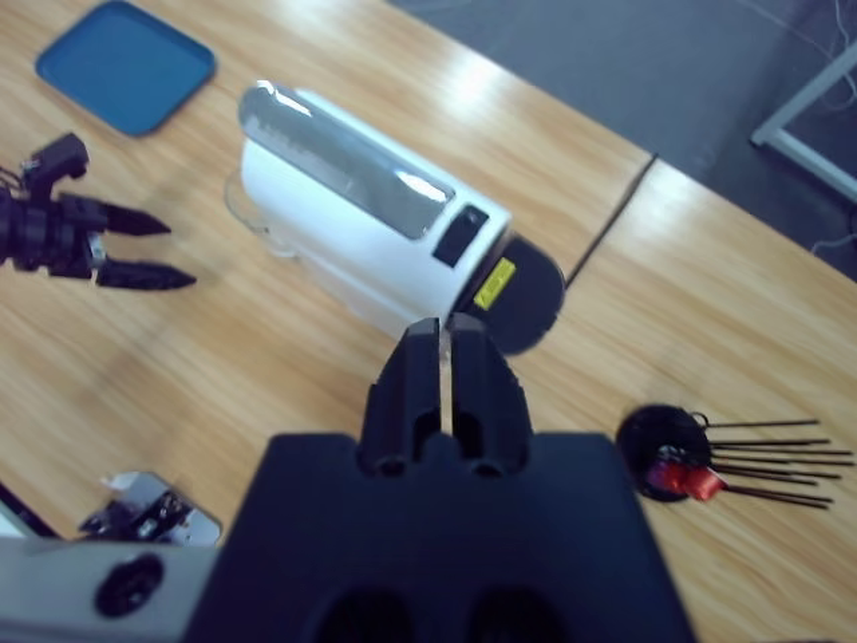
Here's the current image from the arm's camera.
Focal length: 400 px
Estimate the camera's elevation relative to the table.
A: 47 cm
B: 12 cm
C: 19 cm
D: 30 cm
A: 47 cm
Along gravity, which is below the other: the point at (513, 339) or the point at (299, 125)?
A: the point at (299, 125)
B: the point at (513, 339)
B: the point at (513, 339)
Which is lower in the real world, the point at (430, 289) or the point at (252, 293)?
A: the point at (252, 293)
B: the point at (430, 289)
A: the point at (252, 293)
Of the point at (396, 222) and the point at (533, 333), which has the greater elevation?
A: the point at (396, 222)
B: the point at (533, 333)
A: the point at (396, 222)
